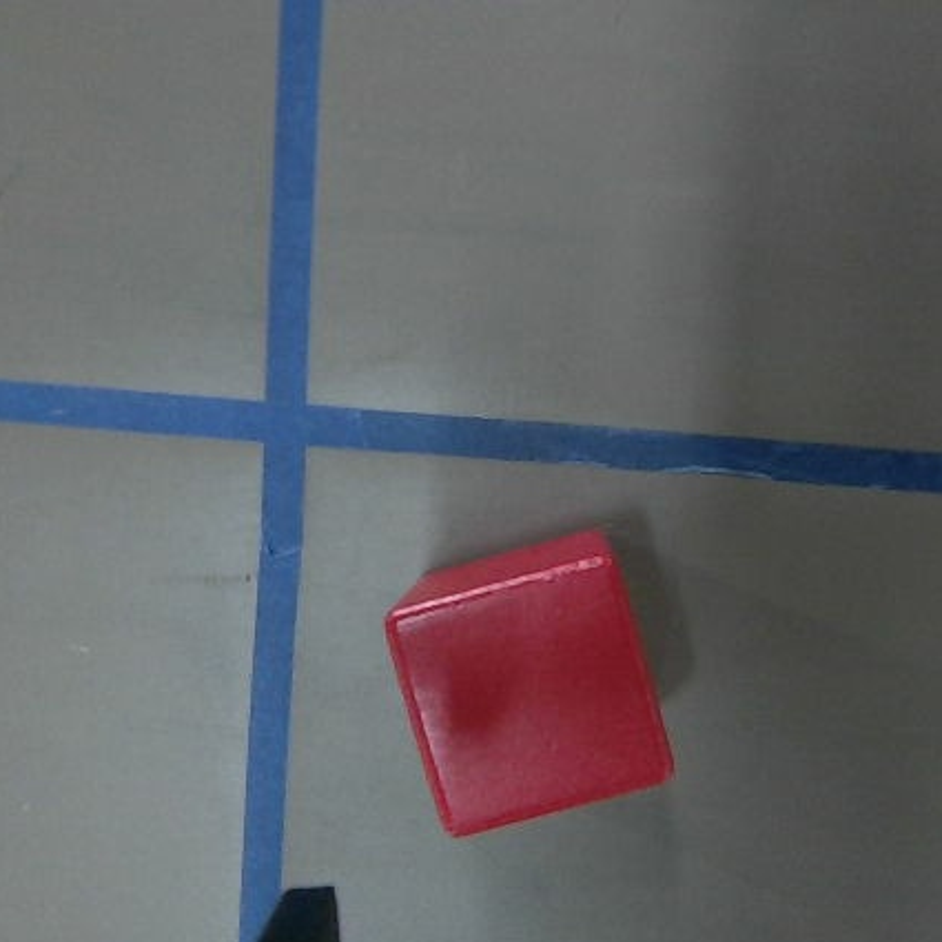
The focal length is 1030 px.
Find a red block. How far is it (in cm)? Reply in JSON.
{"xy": [517, 652], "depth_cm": 20.5}
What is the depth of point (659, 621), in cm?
25.5
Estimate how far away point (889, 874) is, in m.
0.26
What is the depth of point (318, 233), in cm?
24.3
